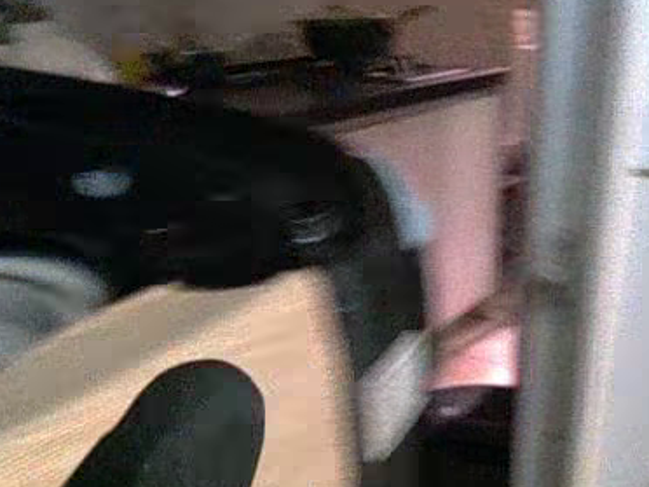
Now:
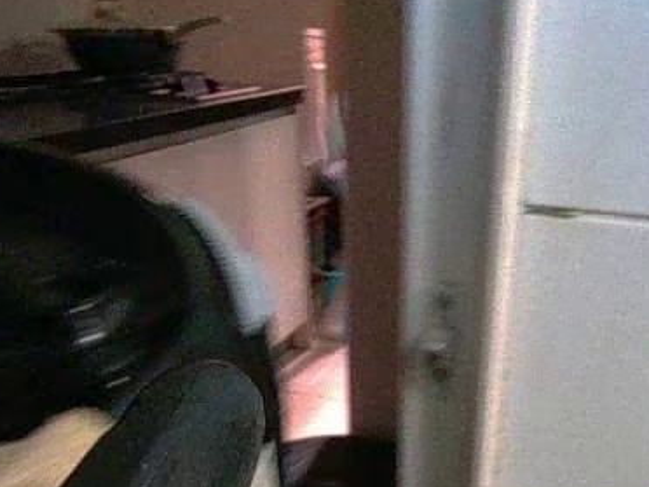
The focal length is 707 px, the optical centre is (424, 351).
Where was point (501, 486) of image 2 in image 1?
[604, 403]
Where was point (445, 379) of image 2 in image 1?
[565, 308]
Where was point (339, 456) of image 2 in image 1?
[493, 402]
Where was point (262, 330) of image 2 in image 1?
[413, 251]
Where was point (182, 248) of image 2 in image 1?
[364, 186]
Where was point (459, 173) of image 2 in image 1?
[577, 140]
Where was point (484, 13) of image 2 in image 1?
[600, 14]
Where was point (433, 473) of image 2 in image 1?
[548, 386]
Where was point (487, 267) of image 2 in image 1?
[597, 217]
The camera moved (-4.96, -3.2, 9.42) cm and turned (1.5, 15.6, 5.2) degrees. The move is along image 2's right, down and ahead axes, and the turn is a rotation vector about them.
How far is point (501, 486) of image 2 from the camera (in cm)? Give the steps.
Match in image 1: (604, 403)
Lens distortion: small
Without the rotation = (604, 403) rotated by (-1.5, -15.6, -5.2) degrees = (413, 412)
Disparity in x = 413 - 501 = -88 px
Pixels from centre = 413 - 424 = -11 px
Depth = (focal length * move right - pixels from centre * move ahead) / disparity = (707 * (-4.96) - (-11) * 9.42) / (-88) = (-3506.72 - (-103.62)) / (-88) = -3403.1 / (-88) = 38.7 cm
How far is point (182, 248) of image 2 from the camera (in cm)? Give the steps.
Match in image 1: (364, 186)
Lens distortion: small
Without the rotation = (364, 186) rotated by (-1.5, -15.6, -5.2) degrees = (146, 211)
Disparity in y = 211 - 248 = -37 px
Pixels from centre = 211 - 351 = -140 px
Depth = (focal length * move down - pixels from centre * move ahead) / disparity = (707 * (-3.2) - (-140) * 9.42) / (-37) = (-2262.4 - (-1318.8)) / (-37) = -943.6 / (-37) = 25.5 cm
